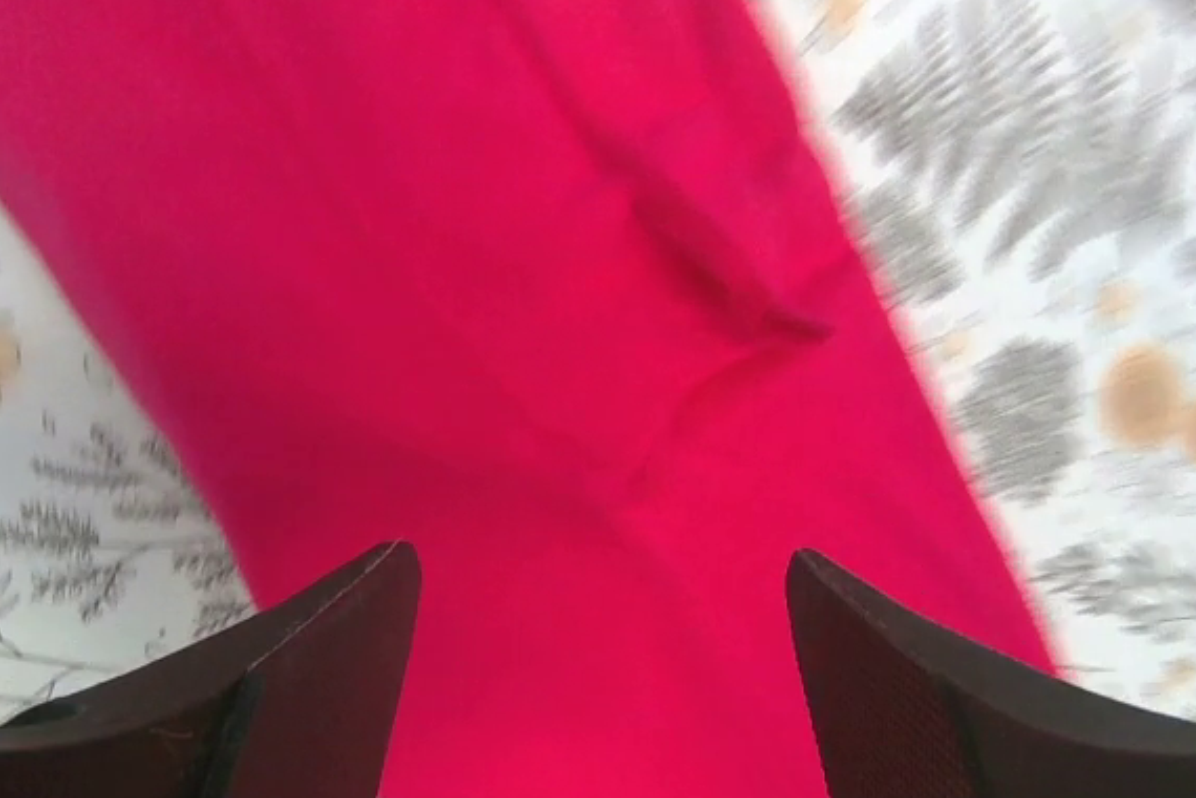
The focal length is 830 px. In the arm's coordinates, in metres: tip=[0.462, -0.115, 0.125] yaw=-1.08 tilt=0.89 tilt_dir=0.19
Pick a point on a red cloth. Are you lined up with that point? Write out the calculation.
Red cloth: at (462, 259)
Going straight down, the gripper lands at: (484, 517)
Gap right in the image ≈ -0.007 m
Gap up in the image ≈ 0.074 m
Image right, in the arm's axes = (cos(yaw), sin(yaw)) = (cos(-1.08), sin(-1.08)) = (0.471, -0.882)
Image up, in the arm's axes = (-sin(yaw), cos(yaw)) = (0.882, 0.471)
Move = gap right × image right + gap up × image up = -0.007 × (0.471, -0.882) + 0.074 × (0.882, 0.471) = (0.062, 0.041) m
Target = tip + move = (0.462, -0.115) + (0.062, 0.041) = (0.524, -0.074) m
Length of the move = √(0.062² + 0.041²) = 0.074 m
Lined up (within 0.02 m)? 0.074 ≥ 0.02, so no
